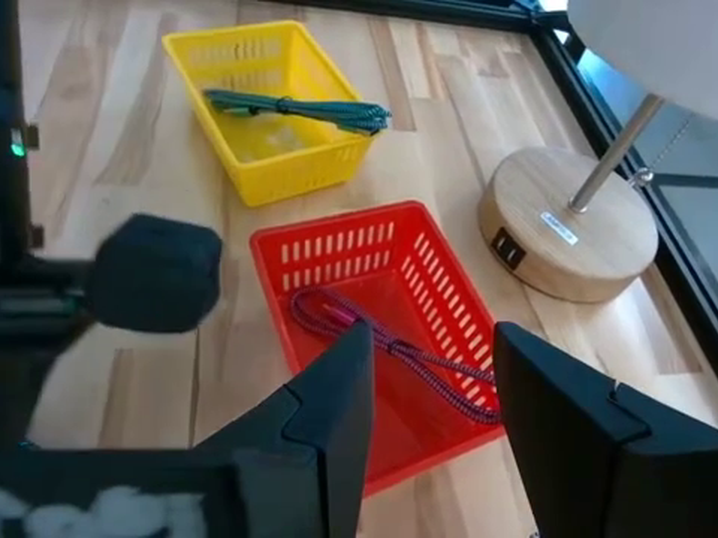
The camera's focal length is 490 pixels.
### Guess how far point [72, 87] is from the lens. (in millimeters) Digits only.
410

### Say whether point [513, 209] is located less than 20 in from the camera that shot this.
yes

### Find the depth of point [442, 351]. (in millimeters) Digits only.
305

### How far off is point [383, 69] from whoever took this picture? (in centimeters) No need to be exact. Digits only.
49

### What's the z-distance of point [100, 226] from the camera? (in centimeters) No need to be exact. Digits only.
34

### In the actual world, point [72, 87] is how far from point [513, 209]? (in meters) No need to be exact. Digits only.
0.37

